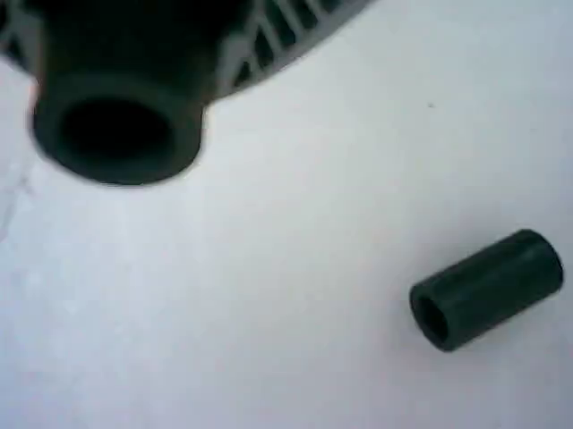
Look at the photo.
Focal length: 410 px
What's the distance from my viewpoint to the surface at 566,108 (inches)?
Around 7.8 inches.
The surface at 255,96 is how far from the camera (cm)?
Looks like 22.1 centimeters.
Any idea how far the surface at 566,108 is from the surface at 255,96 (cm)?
Looks like 15.6 centimeters.
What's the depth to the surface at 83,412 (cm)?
27.2 centimeters or so.
